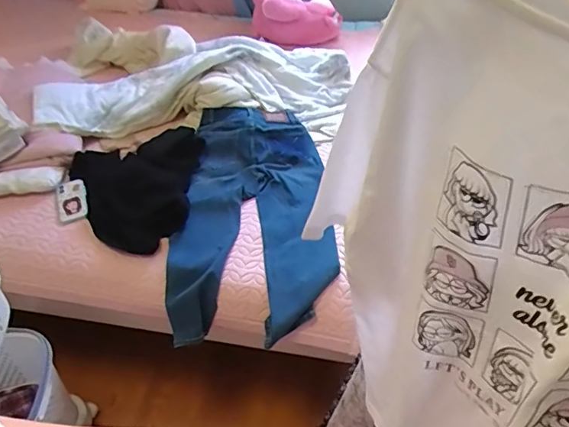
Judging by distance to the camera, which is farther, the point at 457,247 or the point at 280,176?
the point at 280,176

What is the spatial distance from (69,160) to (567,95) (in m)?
1.371

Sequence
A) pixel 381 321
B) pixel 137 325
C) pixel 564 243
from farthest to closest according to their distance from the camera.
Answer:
pixel 137 325 > pixel 381 321 > pixel 564 243

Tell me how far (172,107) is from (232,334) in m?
0.744

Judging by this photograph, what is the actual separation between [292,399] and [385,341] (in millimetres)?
755

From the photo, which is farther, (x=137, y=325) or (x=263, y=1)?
(x=263, y=1)

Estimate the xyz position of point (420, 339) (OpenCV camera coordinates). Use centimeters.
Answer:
(12.4, 11.5, 41.7)

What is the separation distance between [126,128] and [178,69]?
0.819ft

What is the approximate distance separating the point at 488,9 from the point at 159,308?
3.329 feet

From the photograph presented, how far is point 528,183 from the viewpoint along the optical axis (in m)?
0.280

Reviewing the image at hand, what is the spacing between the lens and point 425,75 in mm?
340

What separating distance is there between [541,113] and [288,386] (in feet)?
3.516

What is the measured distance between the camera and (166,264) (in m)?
1.106

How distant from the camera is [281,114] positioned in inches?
57.69

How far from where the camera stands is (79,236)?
1.191 m

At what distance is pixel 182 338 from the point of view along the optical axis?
1.079 m

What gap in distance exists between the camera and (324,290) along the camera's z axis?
1.068 metres

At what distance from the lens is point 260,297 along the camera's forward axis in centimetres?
109.3

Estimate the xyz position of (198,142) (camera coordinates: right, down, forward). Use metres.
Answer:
(-0.254, -0.211, 1.361)

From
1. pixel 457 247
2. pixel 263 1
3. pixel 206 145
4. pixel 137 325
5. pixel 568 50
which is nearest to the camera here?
pixel 568 50

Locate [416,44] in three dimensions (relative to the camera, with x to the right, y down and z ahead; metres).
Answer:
(0.095, -0.121, 0.327)

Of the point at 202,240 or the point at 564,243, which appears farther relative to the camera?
the point at 202,240

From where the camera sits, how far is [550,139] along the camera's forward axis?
0.258 m
